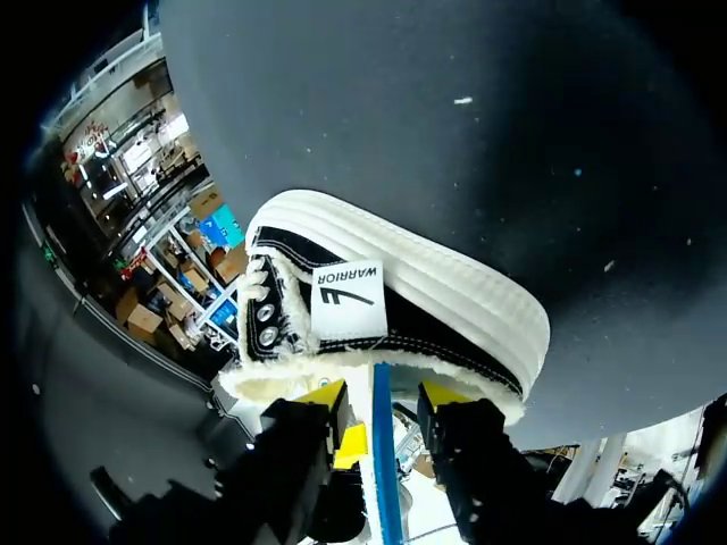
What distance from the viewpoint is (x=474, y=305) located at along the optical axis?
94 millimetres

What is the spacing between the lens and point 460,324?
0.093 m

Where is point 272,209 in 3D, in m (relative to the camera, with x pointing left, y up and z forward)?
(0.076, 0.057, 0.151)

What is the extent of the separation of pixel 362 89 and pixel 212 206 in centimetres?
151.5

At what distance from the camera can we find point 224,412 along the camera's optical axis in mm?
2968

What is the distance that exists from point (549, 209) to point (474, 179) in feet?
0.097

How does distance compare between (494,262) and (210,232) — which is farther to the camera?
(210,232)

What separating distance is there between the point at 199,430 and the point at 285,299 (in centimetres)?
439.1

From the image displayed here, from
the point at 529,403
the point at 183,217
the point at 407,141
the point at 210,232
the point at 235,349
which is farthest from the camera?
the point at 235,349

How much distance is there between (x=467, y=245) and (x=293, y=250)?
3.79 inches

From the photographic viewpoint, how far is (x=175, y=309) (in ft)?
6.792

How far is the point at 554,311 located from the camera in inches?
3.51

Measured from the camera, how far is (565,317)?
86 millimetres

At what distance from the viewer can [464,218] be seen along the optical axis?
9.3 cm

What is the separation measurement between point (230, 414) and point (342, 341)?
4.246m

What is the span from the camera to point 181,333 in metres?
2.218

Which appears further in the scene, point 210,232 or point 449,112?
point 210,232

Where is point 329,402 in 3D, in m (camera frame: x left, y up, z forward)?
(0.018, -0.042, 0.080)

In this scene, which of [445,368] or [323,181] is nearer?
[445,368]

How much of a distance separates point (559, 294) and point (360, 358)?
0.090 metres

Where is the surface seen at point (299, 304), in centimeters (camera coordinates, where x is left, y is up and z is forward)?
(4.0, -0.8, 11.4)

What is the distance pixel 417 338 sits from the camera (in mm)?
96

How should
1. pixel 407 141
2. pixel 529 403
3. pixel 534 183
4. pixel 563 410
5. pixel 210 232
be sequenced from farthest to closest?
pixel 210 232, pixel 529 403, pixel 563 410, pixel 407 141, pixel 534 183
